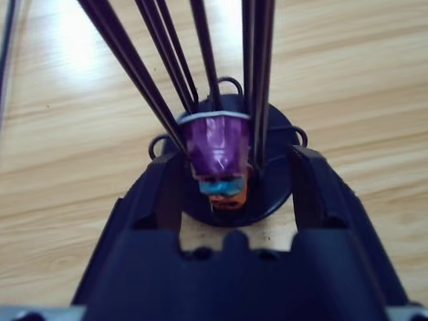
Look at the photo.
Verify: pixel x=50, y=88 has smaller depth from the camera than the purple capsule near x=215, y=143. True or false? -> false
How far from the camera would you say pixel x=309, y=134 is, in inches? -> The depth of pixel x=309, y=134 is 8.7 in.
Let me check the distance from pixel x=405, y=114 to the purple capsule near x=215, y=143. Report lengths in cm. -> The 3D distance between pixel x=405, y=114 and the purple capsule near x=215, y=143 comes to 19.5 cm.
